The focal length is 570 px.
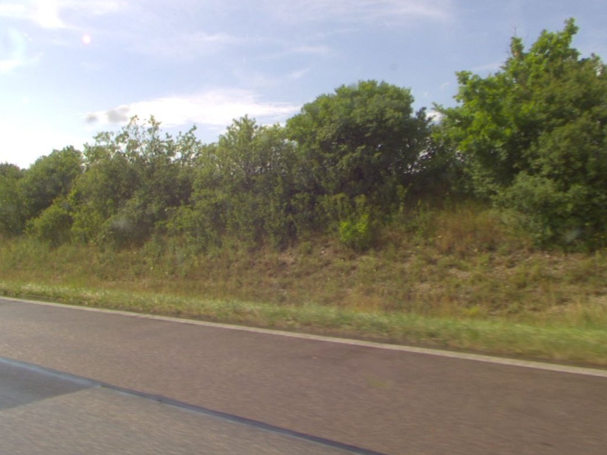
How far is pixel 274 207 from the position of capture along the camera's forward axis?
1924 cm

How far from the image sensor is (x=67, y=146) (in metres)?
30.8

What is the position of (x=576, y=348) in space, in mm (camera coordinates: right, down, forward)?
(3276, 1406, 7188)

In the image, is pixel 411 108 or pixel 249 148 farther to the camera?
pixel 249 148

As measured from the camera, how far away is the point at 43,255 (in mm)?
24845

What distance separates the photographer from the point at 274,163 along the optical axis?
72.9ft

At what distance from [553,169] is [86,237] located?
19.2 meters

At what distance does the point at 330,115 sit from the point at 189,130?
9.85 metres

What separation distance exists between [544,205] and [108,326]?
10.8 m

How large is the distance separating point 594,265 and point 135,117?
19.1 m

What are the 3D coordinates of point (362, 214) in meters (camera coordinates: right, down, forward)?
(1.73, -0.38, 17.27)

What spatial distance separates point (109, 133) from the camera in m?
25.8

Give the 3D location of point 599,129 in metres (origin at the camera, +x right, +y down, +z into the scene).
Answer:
(6.85, -2.20, 13.97)

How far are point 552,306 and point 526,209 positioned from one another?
3256mm

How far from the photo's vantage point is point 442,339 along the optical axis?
8.12 metres

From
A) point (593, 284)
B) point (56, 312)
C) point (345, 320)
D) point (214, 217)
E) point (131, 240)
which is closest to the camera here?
point (345, 320)

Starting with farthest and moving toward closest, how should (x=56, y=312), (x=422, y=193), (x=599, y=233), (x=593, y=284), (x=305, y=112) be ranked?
(x=305, y=112), (x=422, y=193), (x=599, y=233), (x=593, y=284), (x=56, y=312)

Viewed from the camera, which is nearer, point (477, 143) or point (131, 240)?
point (477, 143)

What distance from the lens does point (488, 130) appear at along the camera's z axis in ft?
50.4

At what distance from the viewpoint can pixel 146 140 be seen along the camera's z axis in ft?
90.5

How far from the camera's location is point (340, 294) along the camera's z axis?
49.1 ft

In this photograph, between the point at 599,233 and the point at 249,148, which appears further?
the point at 249,148

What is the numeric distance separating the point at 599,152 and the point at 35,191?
83.2 feet
